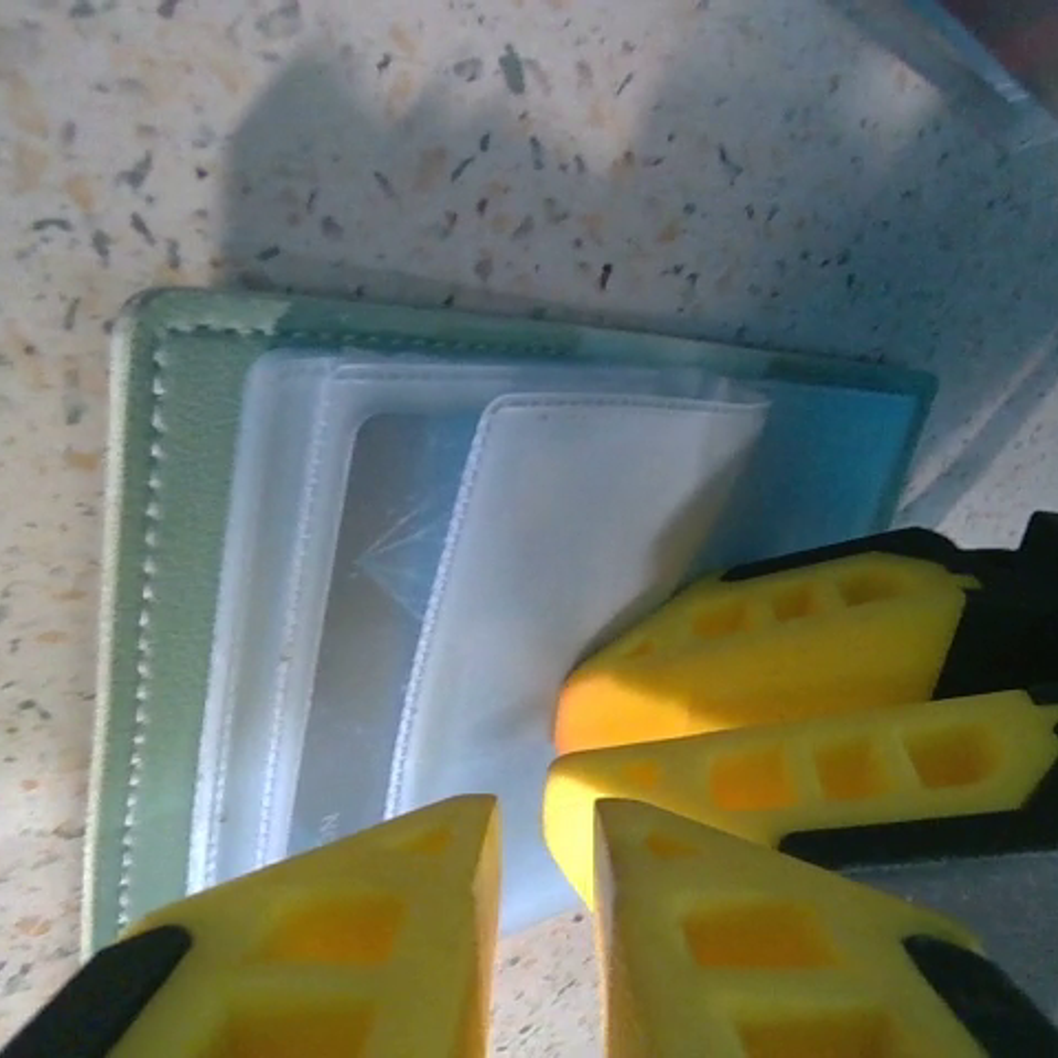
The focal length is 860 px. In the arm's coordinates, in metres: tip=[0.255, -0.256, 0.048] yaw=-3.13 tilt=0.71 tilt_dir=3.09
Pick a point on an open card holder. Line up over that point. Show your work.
Open card holder: pixel (155, 574)
Spot straight below the gripper: (397, 701)
Offset right in the image ≈ -0.025 m
Offset up in the image ≈ 0.029 m
Image right, in the arm's axes = (cos(yaw), sin(yaw)) = (cos(-3.13), sin(-3.13)) = (-1.000, -0.012)
Image up, in the arm's axes = (-sin(yaw), cos(yaw)) = (0.012, -1.000)
Move = offset right × image right + offset up × image up = -0.025 × (-1.000, -0.012) + 0.029 × (0.012, -1.000) = (0.025, -0.029) m
Target = tip + move = (0.255, -0.256) + (0.025, -0.029) = (0.280, -0.285) m
Distance to move = √(0.025² + (-0.029)²) = 0.038 m
Lined up before moving (within 0.02 m)? 0.038 ≥ 0.02, so no
